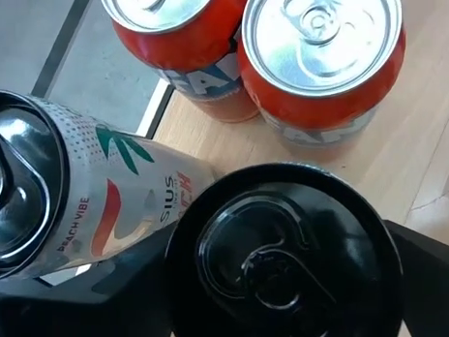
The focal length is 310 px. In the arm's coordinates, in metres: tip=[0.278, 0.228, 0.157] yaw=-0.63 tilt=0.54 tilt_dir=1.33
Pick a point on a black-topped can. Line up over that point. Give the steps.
Black-topped can: at (282, 257)
Spot straight below the gripper: (285, 231)
Error right in the image ≈ 0.003 m
Error up in the image ≈ -0.006 m
Image right, in the arm's axes = (cos(yaw), sin(yaw)) = (cos(-0.63), sin(-0.63)) = (0.808, -0.589)
Image up, in the arm's axes = (-sin(yaw), cos(yaw)) = (0.589, 0.808)
Move = error right × image right + error up × image up = 0.003 × (0.808, -0.589) + (-0.006) × (0.589, 0.808) = (-0.001, -0.007) m
Target = tip + move = (0.278, 0.228) + (-0.001, -0.007) = (0.277, 0.221) m
Length of the move = √((-0.001)² + (-0.007)²) = 0.007 m
Lined up already (within 0.02 m)? 0.007 < 0.02, so yes
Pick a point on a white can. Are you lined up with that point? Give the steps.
White can: at (11, 194)
Spot straight below the gripper: (285, 231)
Error right in the image ≈ -0.070 m
Error up in the image ≈ 0.011 m
Image right, in the arm's axes = (cos(yaw), sin(yaw)) = (cos(-0.63), sin(-0.63)) = (0.808, -0.589)
Image up, in the arm's axes = (-sin(yaw), cos(yaw)) = (0.589, 0.808)
Move = error right × image right + error up × image up = -0.070 × (0.808, -0.589) + 0.011 × (0.589, 0.808) = (-0.050, 0.050) m
Target = tip + move = (0.278, 0.228) + (-0.050, 0.050) = (0.228, 0.278) m
Length of the move = √((-0.050)² + 0.050²) = 0.071 m
Lined up (within 0.02 m)? 0.071 ≥ 0.02, so no
